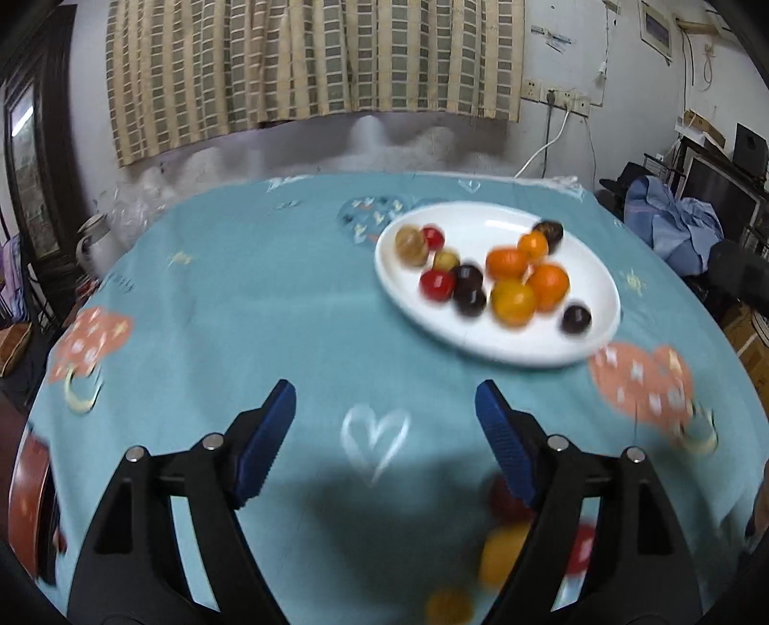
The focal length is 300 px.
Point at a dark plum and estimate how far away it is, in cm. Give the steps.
Pixel: (469, 301)
Opposite edges: (470, 287), (470, 317)
Size in the image = 317 - 287 = 30 px
Physical size: about 2.5 cm
Distance = focal length * physical size / size in the image = 300 * 2.5 / 30 = 25.0 cm
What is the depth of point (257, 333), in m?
0.24
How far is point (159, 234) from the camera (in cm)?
37.9
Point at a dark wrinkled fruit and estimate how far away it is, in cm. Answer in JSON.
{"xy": [551, 231], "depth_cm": 30.4}
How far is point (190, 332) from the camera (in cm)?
23.3
